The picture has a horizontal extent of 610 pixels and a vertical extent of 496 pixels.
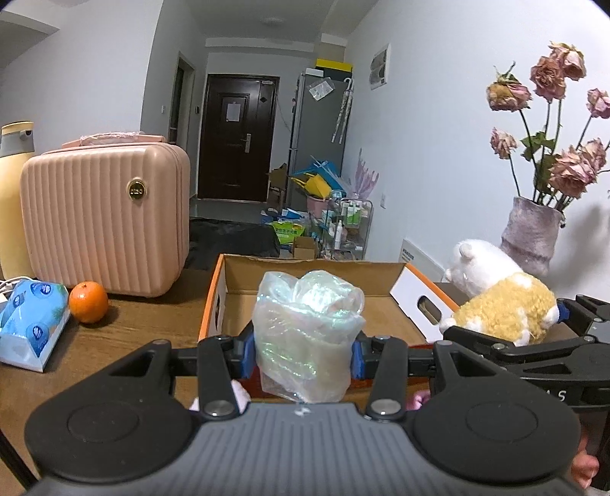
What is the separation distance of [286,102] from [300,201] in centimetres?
222.2

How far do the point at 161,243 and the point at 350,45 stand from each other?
3.421 meters

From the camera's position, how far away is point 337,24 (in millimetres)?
2504

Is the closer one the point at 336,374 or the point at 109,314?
the point at 336,374

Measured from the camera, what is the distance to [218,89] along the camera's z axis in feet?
12.741

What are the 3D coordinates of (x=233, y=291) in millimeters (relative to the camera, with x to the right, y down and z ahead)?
(-116, 60, 459)

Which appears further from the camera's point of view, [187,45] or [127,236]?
[187,45]

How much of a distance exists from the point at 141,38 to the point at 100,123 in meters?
0.885

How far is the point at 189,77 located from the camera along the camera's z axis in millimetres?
3173

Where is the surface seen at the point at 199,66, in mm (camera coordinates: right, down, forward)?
(-1552, -2817, 3384)

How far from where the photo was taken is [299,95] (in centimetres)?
257.0

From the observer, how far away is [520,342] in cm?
13.0

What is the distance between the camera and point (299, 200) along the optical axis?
9.669ft

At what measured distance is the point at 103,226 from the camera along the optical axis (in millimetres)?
335

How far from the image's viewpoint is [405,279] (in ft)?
1.593

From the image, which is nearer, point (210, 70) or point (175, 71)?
point (175, 71)

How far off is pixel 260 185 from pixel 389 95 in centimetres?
319.3

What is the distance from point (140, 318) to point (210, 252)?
2.819 feet

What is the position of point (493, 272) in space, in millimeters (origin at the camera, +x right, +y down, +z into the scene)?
(149, 14, 188)

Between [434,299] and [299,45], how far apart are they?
4.530 metres

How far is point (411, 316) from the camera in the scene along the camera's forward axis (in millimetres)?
443

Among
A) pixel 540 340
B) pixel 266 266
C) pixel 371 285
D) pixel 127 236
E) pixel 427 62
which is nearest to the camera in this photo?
pixel 540 340

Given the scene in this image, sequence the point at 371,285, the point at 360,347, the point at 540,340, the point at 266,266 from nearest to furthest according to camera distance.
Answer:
the point at 360,347, the point at 540,340, the point at 266,266, the point at 371,285
